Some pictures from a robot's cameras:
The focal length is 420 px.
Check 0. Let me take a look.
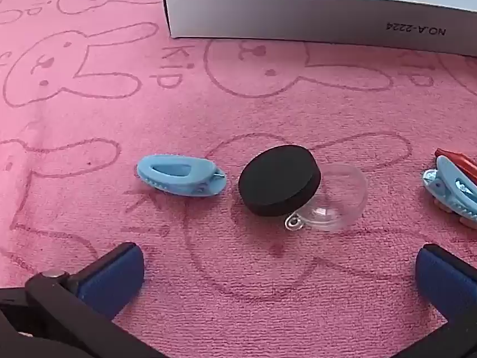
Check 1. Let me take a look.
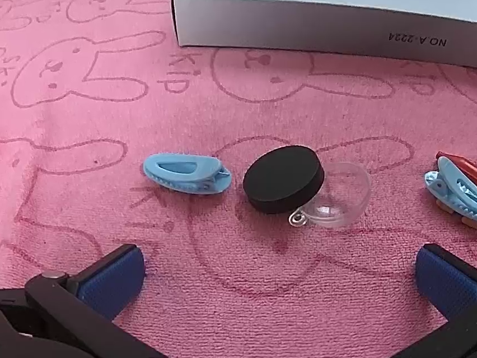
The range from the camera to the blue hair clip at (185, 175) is 17.2 centimetres.
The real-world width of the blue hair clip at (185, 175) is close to 1.7 centimetres.
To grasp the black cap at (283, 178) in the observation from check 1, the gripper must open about 3.3 centimetres.
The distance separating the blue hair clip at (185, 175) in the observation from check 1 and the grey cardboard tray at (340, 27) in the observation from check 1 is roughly 13.3 centimetres.
